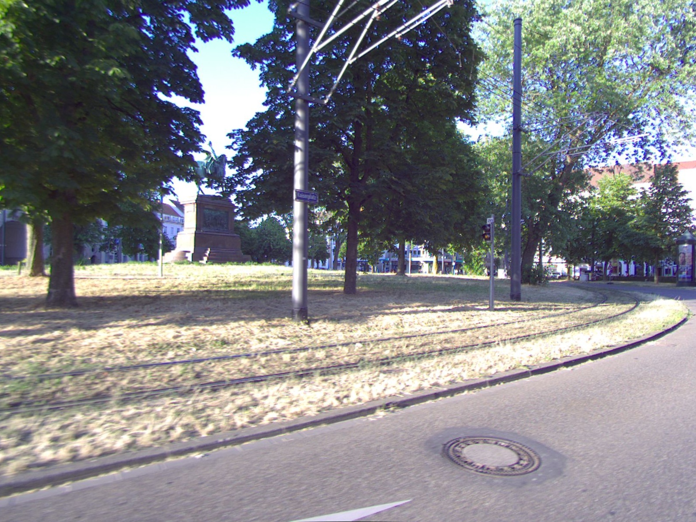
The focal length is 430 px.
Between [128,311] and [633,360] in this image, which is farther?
[128,311]

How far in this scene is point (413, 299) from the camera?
13943 mm

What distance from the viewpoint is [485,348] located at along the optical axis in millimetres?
7834

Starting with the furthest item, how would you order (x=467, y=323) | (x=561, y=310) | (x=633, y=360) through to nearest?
1. (x=561, y=310)
2. (x=467, y=323)
3. (x=633, y=360)

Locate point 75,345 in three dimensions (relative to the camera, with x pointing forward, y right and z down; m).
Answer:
(7.09, -4.49, 1.33)

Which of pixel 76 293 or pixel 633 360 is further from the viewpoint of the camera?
pixel 76 293

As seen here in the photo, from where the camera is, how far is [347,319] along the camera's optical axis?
10.4 meters

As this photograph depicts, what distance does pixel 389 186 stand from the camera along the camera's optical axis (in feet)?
45.7

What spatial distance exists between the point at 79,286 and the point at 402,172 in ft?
39.0

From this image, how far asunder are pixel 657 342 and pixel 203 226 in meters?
34.7

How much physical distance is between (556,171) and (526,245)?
5035mm

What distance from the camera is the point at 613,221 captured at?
2065 inches

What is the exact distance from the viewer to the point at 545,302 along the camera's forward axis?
17.3 meters

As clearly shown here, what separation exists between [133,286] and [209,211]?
2455cm

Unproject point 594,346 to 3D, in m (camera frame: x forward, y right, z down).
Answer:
(8.14, 4.73, 1.57)

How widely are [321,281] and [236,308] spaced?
9120 mm

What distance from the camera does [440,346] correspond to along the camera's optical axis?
8104 millimetres

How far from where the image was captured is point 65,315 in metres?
9.15

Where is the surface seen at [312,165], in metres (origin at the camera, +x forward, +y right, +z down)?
(12.33, -1.02, -2.62)

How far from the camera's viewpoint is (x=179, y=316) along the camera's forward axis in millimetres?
9528

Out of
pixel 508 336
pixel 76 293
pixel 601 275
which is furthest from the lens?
pixel 601 275

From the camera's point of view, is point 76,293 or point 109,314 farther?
point 76,293

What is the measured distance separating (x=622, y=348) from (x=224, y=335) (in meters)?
7.86
